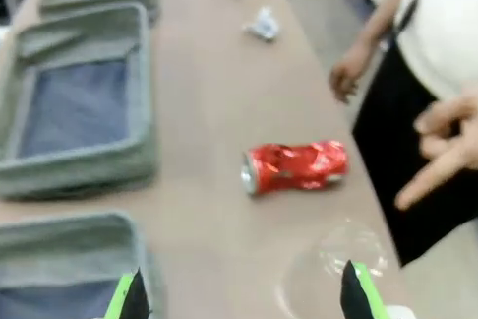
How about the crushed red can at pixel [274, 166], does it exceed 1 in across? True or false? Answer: true
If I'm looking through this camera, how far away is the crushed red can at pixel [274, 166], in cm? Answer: Maybe 40.2 cm.
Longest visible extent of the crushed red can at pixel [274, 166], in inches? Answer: It measures roughly 5.0 in.
